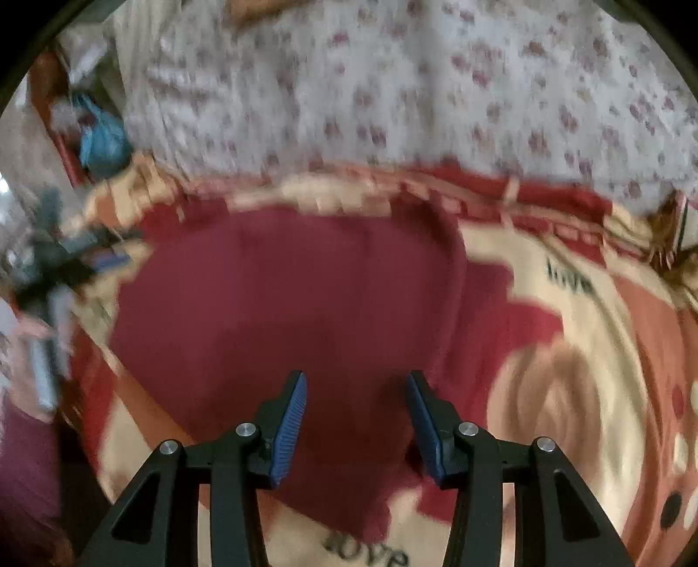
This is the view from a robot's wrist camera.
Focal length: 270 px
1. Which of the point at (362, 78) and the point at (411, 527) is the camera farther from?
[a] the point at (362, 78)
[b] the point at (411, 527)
[a]
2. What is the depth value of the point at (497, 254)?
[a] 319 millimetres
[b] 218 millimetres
[b]
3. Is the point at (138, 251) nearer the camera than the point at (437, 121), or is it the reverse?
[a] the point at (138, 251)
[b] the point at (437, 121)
[b]
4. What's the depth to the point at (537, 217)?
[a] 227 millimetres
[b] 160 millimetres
[a]
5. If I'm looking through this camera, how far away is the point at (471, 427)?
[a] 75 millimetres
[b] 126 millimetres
[a]
